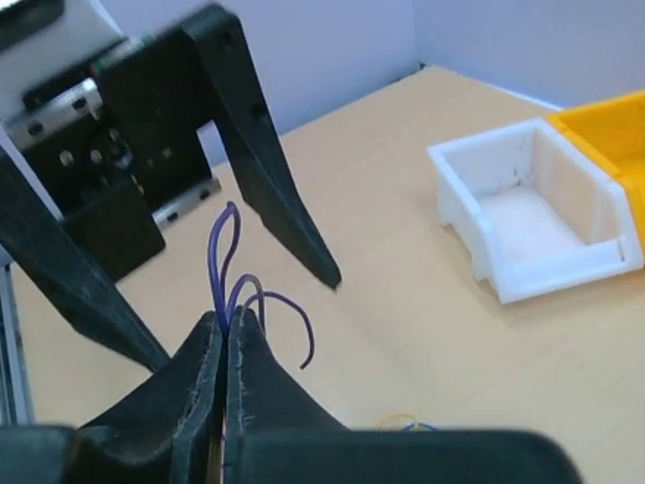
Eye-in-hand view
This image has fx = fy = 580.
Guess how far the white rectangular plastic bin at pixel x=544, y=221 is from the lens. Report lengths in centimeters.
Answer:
57.6
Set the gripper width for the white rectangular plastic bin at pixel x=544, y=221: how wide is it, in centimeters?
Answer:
14.5
